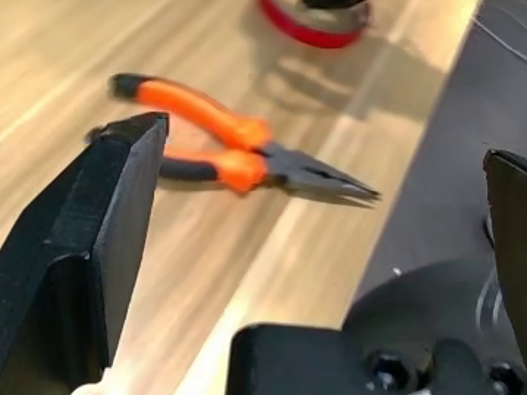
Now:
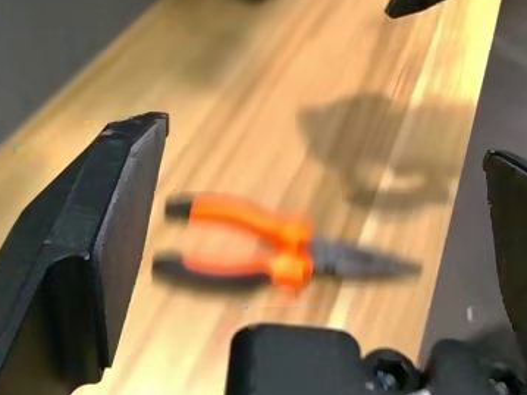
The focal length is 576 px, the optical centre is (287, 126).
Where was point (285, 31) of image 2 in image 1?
out of view
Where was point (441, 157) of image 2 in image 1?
[414, 91]
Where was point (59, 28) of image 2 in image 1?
out of view
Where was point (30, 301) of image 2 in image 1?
on the gripper
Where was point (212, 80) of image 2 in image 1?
out of view
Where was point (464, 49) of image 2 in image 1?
out of view
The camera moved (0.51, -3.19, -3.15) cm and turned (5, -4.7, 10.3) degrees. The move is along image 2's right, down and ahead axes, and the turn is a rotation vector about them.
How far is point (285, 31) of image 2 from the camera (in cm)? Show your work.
Match in image 1: out of view, so can't triangulate
Estimated depth ≈ 51.6 cm
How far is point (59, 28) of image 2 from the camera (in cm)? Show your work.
Match in image 1: out of view, so can't triangulate
Estimated depth ≈ 38.1 cm
